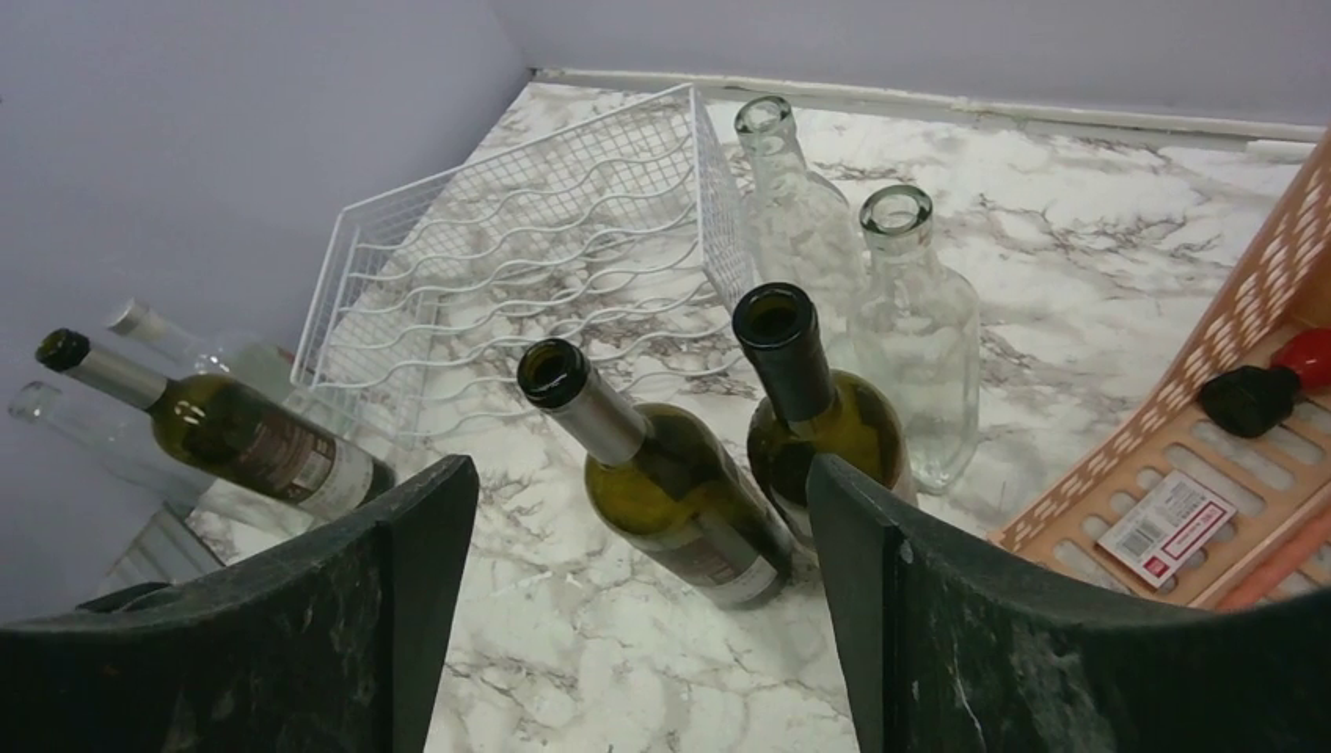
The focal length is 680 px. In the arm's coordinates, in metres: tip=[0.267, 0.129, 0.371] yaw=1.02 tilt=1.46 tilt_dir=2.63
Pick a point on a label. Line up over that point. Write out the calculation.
Label: at (1181, 513)
Where the gripper would land: (862, 699)
Gap right in the image ≈ 0.202 m
Gap up in the image ≈ 0.085 m
Image right, in the arm's axes = (cos(yaw), sin(yaw)) = (cos(1.02), sin(1.02)) = (0.523, 0.852)
Image up, in the arm's axes = (-sin(yaw), cos(yaw)) = (-0.852, 0.523)
Move = gap right × image right + gap up × image up = 0.202 × (0.523, 0.852) + 0.085 × (-0.852, 0.523) = (0.033, 0.217) m
Goal = tip + move = (0.267, 0.129) + (0.033, 0.217) = (0.300, 0.346) m
Length of the move = √(0.033² + 0.217²) = 0.219 m
Lined up before the move (within 0.02 m)? 0.219 ≥ 0.02, so no
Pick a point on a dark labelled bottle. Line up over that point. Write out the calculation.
Dark labelled bottle: at (824, 414)
Where the gripper would land: (862, 699)
Gap right in the image ≈ 0.027 m (as if seen from straight overhead; perspective puts the point's pixel left of the landing spot)
Gap up in the image ≈ 0.076 m
Image right, in the arm's axes = (cos(yaw), sin(yaw)) = (cos(1.02), sin(1.02)) = (0.523, 0.852)
Image up, in the arm's axes = (-sin(yaw), cos(yaw)) = (-0.852, 0.523)
Move = gap right × image right + gap up × image up = 0.027 × (0.523, 0.852) + 0.076 × (-0.852, 0.523) = (-0.051, 0.063) m
Goal = tip + move = (0.267, 0.129) + (-0.051, 0.063) = (0.216, 0.192) m
Length of the move = √((-0.051)² + 0.063²) = 0.081 m
Lined up before the move (within 0.02 m)? 0.081 ≥ 0.02, so no
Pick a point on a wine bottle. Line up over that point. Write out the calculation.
Wine bottle: at (677, 501)
Where the gripper would land: (862, 699)
Gap right in the image ≈ -0.049 m
Gap up in the image ≈ 0.063 m
Image right, in the arm's axes = (cos(yaw), sin(yaw)) = (cos(1.02), sin(1.02)) = (0.523, 0.852)
Image up, in the arm's axes = (-sin(yaw), cos(yaw)) = (-0.852, 0.523)
Move = gap right × image right + gap up × image up = -0.049 × (0.523, 0.852) + 0.063 × (-0.852, 0.523) = (-0.079, -0.009) m
Goal = tip + move = (0.267, 0.129) + (-0.079, -0.009) = (0.188, 0.120) m
Length of the move = √((-0.079)² + (-0.009)²) = 0.080 m
Lined up before the move (within 0.02 m)? 0.080 ≥ 0.02, so no
